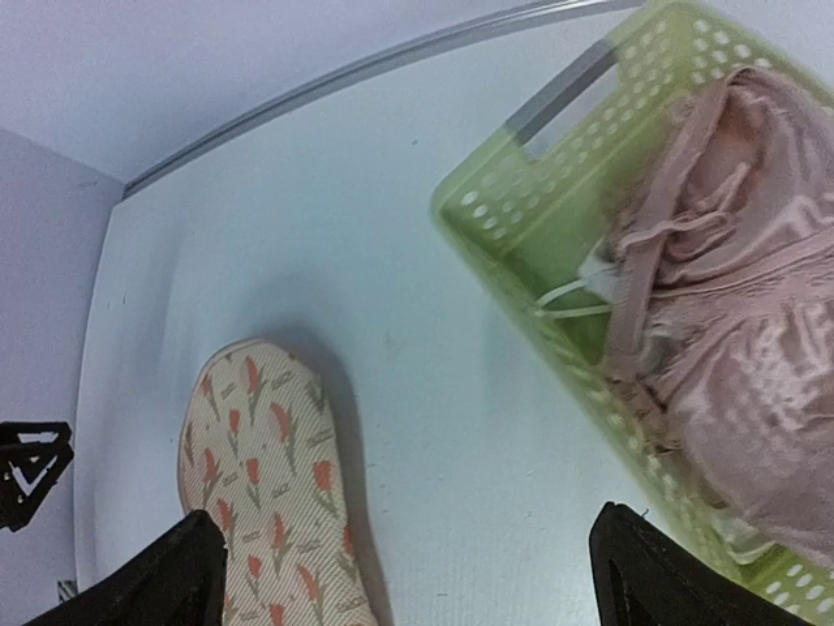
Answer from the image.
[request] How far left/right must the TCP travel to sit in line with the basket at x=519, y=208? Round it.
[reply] right by 7 centimetres
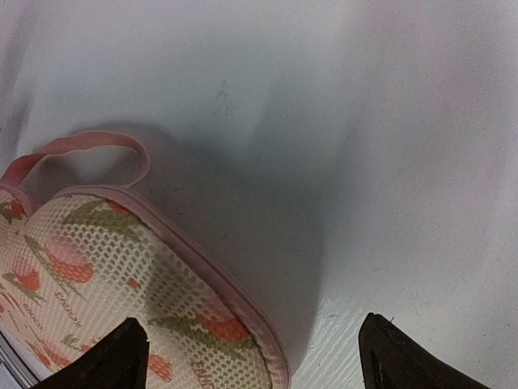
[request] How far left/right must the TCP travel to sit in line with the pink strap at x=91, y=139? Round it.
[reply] left by 12 centimetres
